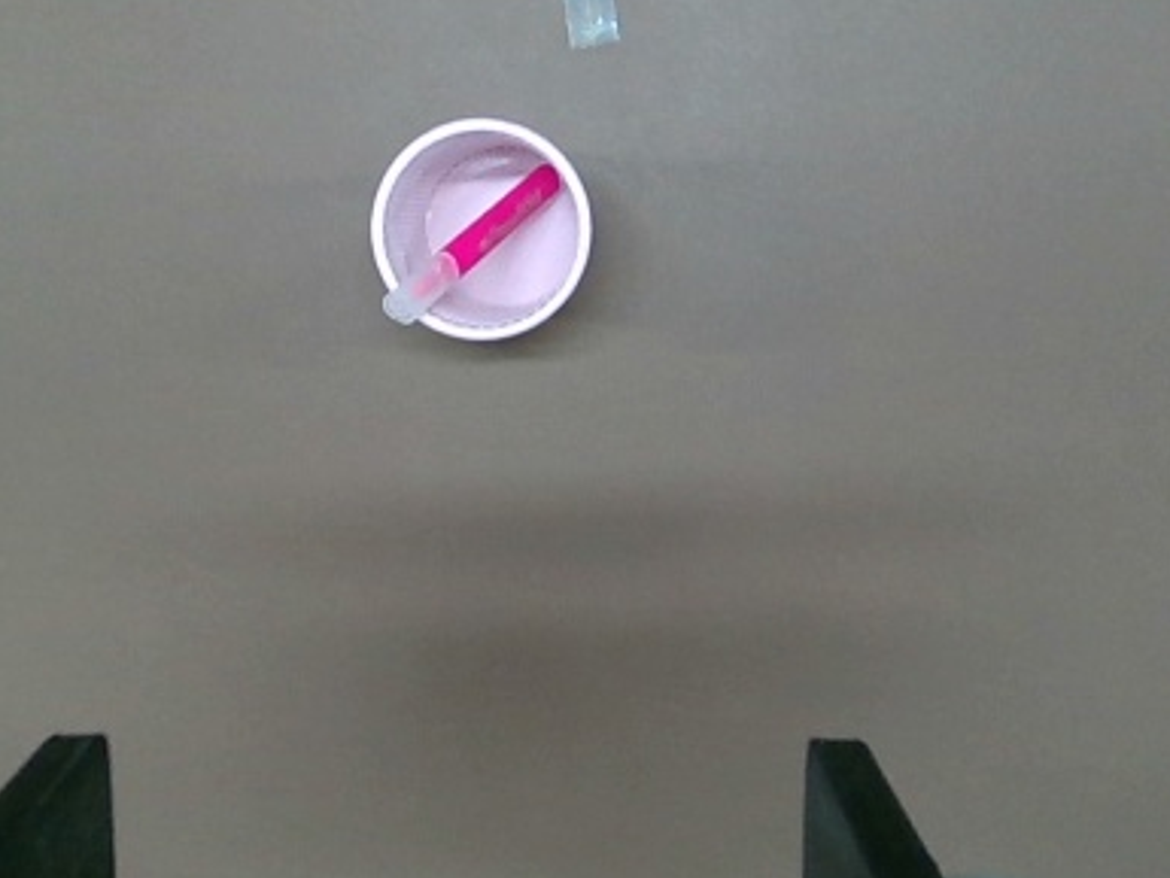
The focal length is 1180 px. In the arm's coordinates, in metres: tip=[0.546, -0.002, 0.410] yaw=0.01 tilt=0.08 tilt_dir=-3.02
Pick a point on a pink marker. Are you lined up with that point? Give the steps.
Pink marker: at (539, 186)
Where the gripper would land: (588, 366)
Gap right in the image ≈ -0.019 m
Gap up in the image ≈ 0.085 m
Image right, in the arm's axes = (cos(yaw), sin(yaw)) = (cos(0.01), sin(0.01)) = (1.000, 0.010)
Image up, in the arm's axes = (-sin(yaw), cos(yaw)) = (-0.010, 1.000)
Move = gap right * image right + gap up * image up = -0.019 * (1.000, 0.010) + 0.085 * (-0.010, 1.000) = (-0.020, 0.085) m
Target = tip + move = (0.546, -0.002) + (-0.020, 0.085) = (0.526, 0.083) m
Length of the move = sqrt((-0.020)^2 + 0.085^2) = 0.087 m
Lined up (within 0.02 m)? 0.087 >= 0.02, so no
